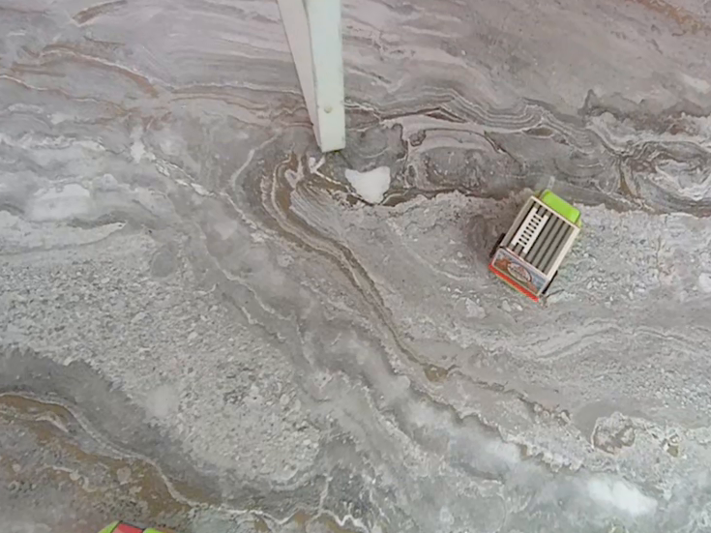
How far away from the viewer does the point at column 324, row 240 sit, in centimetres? 31.0 cm.
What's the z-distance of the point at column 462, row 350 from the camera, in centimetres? 29.3 cm.
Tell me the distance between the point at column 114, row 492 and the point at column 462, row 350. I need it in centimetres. 14.6 cm.
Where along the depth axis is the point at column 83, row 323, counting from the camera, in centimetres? 29.6 cm.
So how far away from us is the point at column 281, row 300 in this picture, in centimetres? 30.0 cm.
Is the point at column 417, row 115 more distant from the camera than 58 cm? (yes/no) No.
